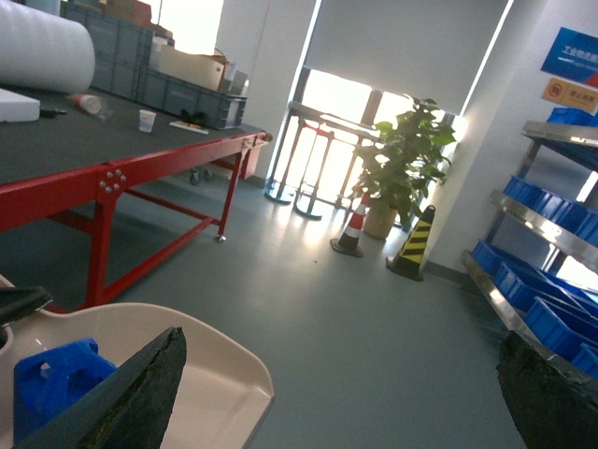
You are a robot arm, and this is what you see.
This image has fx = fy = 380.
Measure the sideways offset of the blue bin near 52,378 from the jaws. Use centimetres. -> left 15.9
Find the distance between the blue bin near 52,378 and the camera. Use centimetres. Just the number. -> 21.9
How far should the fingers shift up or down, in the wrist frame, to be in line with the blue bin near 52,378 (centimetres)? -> down 11.3
